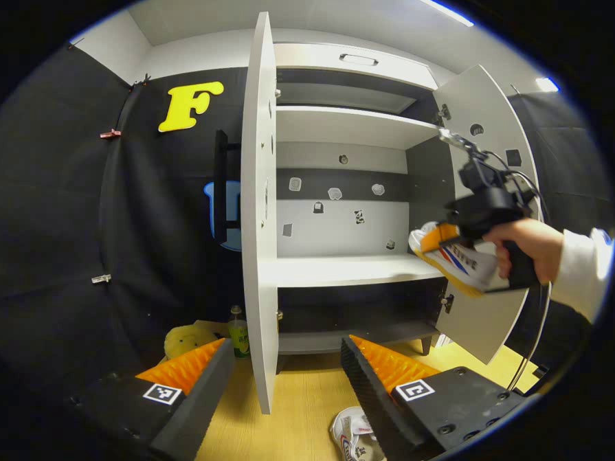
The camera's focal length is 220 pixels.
From this vantage point, how far off is the shoe cabinet at (348, 125)?
=> 53.1 cm.
From this vantage point, how far off is the green bottle at (238, 334)?
=> 57.0 cm.
From this vantage point, how far off is the surface at (332, 363)?
=> 54.1 cm.
From this vantage point, how far off is the surface at (443, 337)?
=> 54.4 cm.
